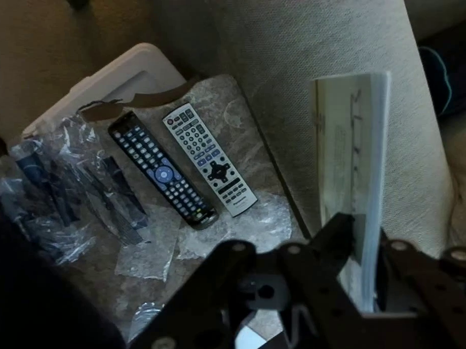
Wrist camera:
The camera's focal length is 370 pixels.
### To pick up the silver remote at (182, 122), how wide is it across?
Close to 5.0 centimeters.

### Could you tell me the width of the black remote at (135, 139)?
That'd be about 4.5 centimeters.

### The black remote at (135, 139) — how long is it?
I'd put the black remote at (135, 139) at 21.0 centimeters.

### Guess how far the silver remote at (182, 122) is from the lens.
The silver remote at (182, 122) sits about 56.7 centimeters away.

### What distance separates the black remote at (135, 139) from the camera?
Maybe 54.3 centimeters.

### Say how far the black remote at (135, 139) is from the silver remote at (182, 122).
About 7.3 centimeters apart.

### What's the span of the silver remote at (182, 122) along its longest direction?
It measures roughly 18.9 centimeters.

